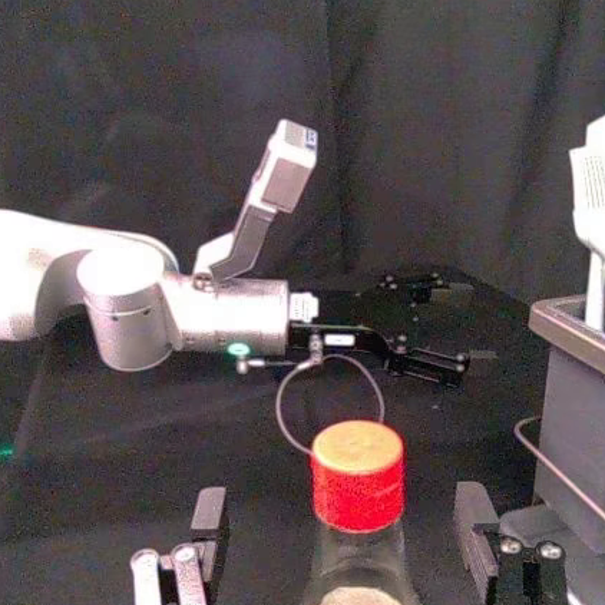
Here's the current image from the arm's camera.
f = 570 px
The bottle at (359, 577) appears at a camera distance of 177 mm.
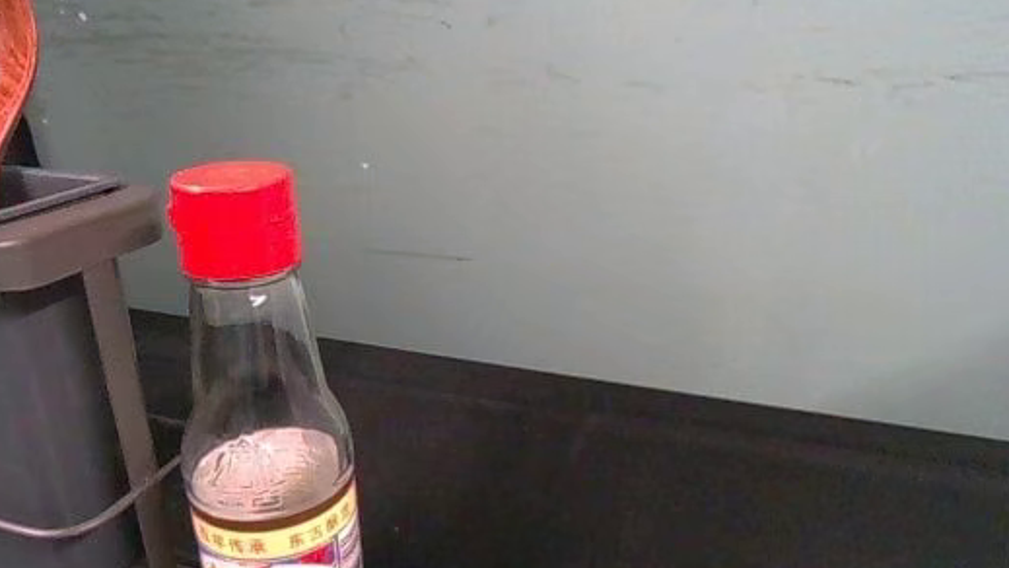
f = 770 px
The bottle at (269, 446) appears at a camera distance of 201 mm.
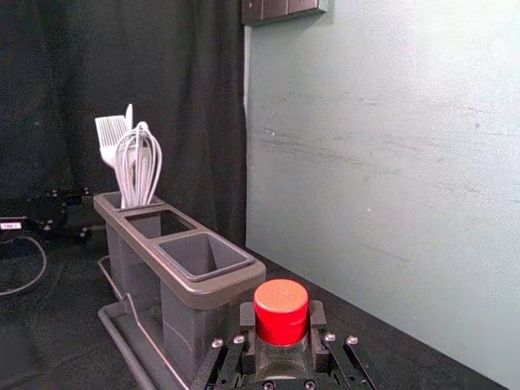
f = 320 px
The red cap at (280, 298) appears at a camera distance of 143 mm.
